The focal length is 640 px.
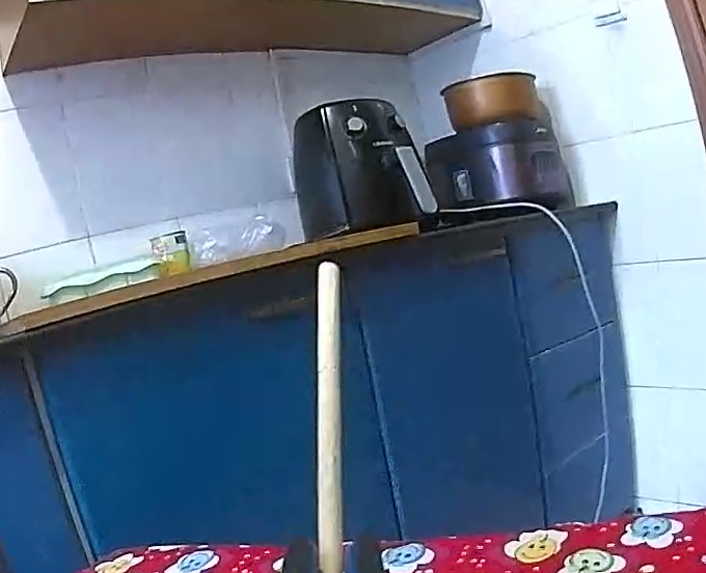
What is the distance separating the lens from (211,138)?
1.387 metres

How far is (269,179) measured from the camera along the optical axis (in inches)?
57.59

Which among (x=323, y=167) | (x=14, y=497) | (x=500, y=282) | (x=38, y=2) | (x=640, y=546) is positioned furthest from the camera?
(x=323, y=167)

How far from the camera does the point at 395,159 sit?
1.223 m

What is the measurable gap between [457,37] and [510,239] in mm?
755

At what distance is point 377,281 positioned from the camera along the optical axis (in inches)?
38.39

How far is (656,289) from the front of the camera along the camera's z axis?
1.356 metres

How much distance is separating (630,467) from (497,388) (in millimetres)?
597

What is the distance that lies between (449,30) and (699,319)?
95.9 cm

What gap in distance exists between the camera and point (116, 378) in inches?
28.07

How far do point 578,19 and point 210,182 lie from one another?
0.942m

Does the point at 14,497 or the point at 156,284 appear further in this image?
the point at 156,284

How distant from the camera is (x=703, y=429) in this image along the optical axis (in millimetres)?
1306

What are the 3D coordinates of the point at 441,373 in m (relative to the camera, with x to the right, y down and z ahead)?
(0.148, 0.142, 1.048)

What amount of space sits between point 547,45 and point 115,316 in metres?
1.229

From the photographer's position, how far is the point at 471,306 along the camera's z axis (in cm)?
110.5

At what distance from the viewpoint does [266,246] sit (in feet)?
3.783

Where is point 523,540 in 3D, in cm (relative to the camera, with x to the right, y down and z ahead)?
(11.0, 15.7, 36.9)

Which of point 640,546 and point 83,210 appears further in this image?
point 83,210

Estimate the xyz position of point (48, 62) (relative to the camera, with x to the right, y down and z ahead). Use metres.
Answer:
(-0.609, -0.483, 1.148)

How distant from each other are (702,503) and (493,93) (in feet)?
3.560

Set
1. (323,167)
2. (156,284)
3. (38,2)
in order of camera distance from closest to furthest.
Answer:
(156,284) → (38,2) → (323,167)

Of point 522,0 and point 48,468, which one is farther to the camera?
point 522,0
